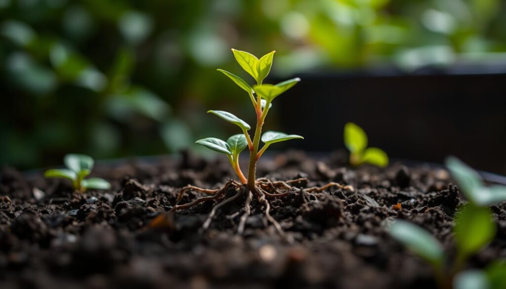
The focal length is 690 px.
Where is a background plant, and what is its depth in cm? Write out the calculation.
Location: (78, 173)
Edge pixels: (48, 169), (110, 185)
Span in the image = sqrt((110 - 48)^2 + (185 - 169)^2) = 64 px
Physical span: about 4.0 cm
Depth = focal length * physical span / span in the image = 690 * 4.0 / 64 = 43.1 cm
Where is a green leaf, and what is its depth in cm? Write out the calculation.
Location: (418, 241)
Edge pixels: (392, 223), (443, 260)
Span in the image = sqrt((443 - 392)^2 + (260 - 223)^2) = 63 px
Physical span: about 2.6 cm
Depth = focal length * physical span / span in the image = 690 * 2.6 / 63 = 28.5 cm
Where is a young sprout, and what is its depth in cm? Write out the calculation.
Location: (261, 111)
Edge pixels: (240, 181), (264, 55)
Span in the image = sqrt((264 - 240)^2 + (181 - 55)^2) = 128 px
Physical span: about 6.8 cm
Depth = focal length * physical span / span in the image = 690 * 6.8 / 128 = 36.7 cm
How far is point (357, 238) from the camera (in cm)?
32.7
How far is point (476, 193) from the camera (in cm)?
28.3
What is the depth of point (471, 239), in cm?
28.6
